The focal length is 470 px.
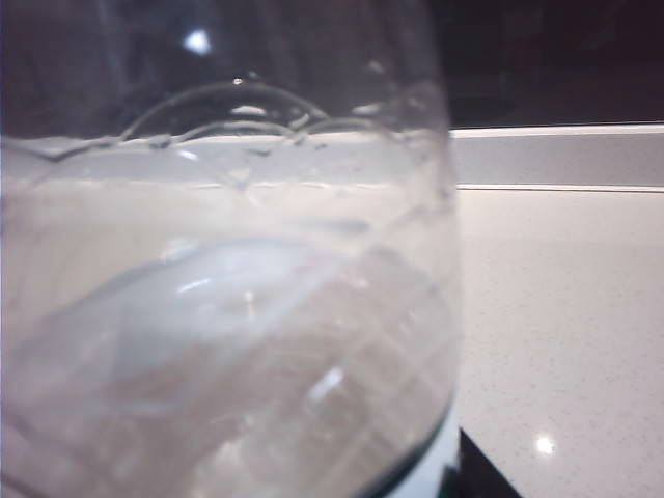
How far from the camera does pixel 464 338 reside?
0.871 feet

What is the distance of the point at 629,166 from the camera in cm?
42.0

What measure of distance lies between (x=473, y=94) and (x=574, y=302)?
247 millimetres

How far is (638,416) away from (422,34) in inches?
14.50

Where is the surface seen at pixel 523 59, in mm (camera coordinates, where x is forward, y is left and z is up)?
(428, -167, 170)

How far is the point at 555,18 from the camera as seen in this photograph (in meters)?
0.405

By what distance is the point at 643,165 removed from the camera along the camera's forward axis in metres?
0.416

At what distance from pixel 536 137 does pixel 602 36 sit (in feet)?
0.309

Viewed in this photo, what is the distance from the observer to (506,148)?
447mm

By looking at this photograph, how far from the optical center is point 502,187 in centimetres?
46.3

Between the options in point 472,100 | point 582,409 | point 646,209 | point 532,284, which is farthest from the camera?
point 472,100

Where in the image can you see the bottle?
[229,312]

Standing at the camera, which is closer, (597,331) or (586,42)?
(597,331)

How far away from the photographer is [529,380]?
232 mm

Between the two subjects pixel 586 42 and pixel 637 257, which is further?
pixel 586 42

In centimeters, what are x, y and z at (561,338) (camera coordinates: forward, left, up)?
(25.7, -12.1, -5.0)

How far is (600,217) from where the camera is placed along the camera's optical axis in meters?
0.389

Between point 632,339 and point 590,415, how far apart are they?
0.066 m
